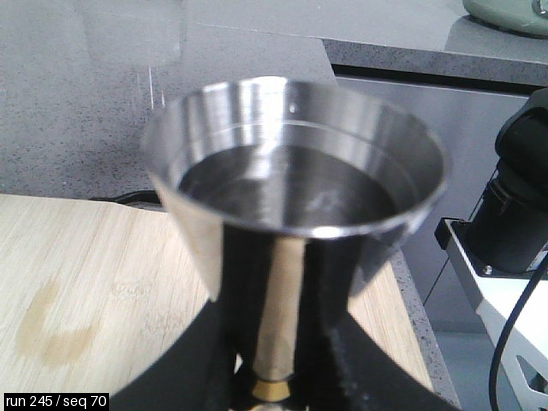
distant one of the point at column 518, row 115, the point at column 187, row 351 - The point at column 518, row 115
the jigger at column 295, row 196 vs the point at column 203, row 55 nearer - The jigger at column 295, row 196
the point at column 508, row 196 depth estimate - 0.392 meters
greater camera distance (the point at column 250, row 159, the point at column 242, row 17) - The point at column 242, row 17
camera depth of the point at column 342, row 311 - 0.073 meters
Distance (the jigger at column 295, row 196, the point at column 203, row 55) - 0.518 meters
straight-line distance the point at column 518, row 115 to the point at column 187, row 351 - 0.411 meters
